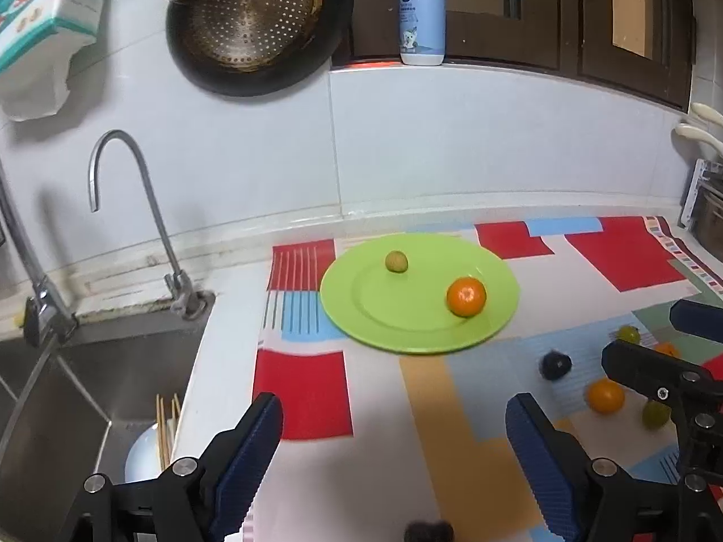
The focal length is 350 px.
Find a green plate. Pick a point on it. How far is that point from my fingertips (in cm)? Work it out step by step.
Where the fingertips would meet: pixel (393, 395), depth ≈ 13.1 cm
Green plate: pixel (399, 312), depth ≈ 36.3 cm
Forward = object depth - fingertip depth = 36.3 - 13.1 = 23.2 cm
Right of the fingertips ≈ 0.6 cm
Down from the fingertips ≈ -2.7 cm
Straight-line distance = √(forward² + right² + down²) = √(23.2² + 0.6² + (-2.7)²) = 23.4 cm
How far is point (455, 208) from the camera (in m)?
0.487
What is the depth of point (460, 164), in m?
0.455
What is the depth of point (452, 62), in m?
0.408
